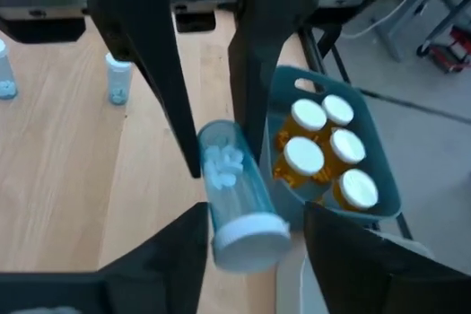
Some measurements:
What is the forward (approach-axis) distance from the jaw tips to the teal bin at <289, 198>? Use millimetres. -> 150
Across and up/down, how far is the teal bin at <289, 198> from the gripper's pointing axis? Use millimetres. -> right by 48, down by 72
